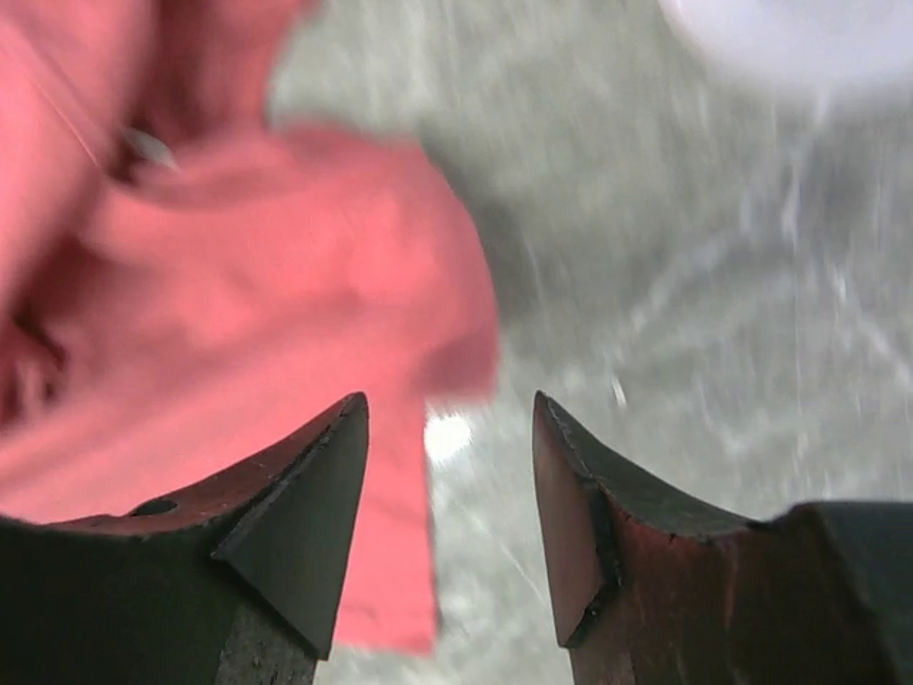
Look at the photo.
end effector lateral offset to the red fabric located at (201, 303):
Left: 102 millimeters.
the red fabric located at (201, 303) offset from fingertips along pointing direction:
72 millimeters.
